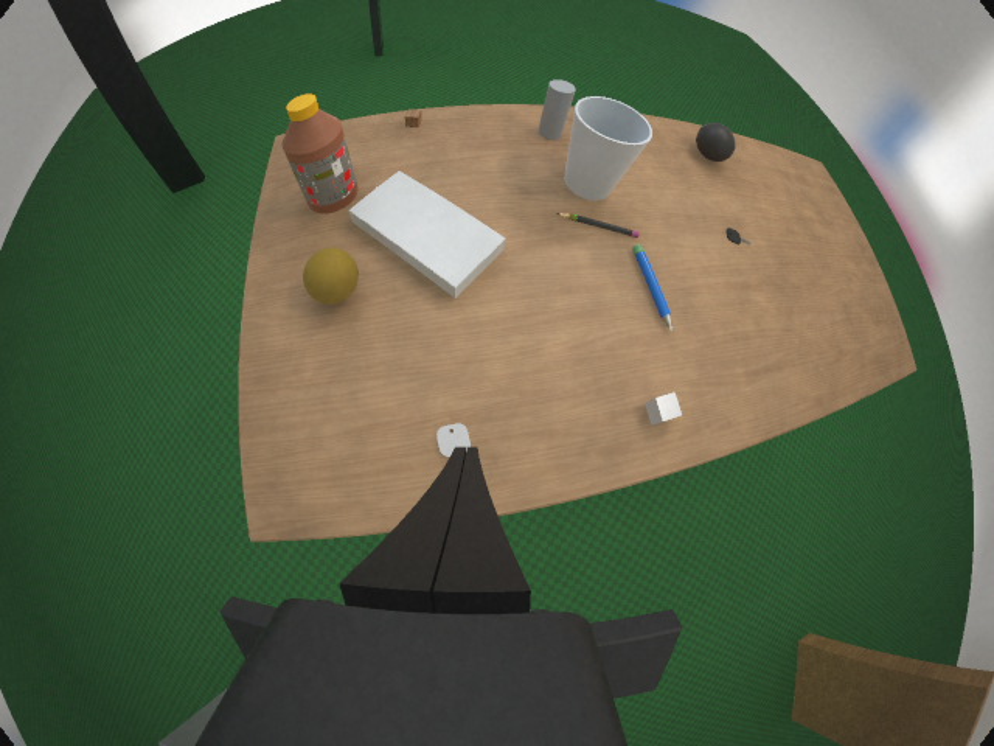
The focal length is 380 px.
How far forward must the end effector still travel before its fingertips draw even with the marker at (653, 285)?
241 mm

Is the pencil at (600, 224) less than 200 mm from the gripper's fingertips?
no

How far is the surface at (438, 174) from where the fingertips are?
380 mm

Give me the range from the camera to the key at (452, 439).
326 mm

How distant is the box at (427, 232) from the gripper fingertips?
276 mm

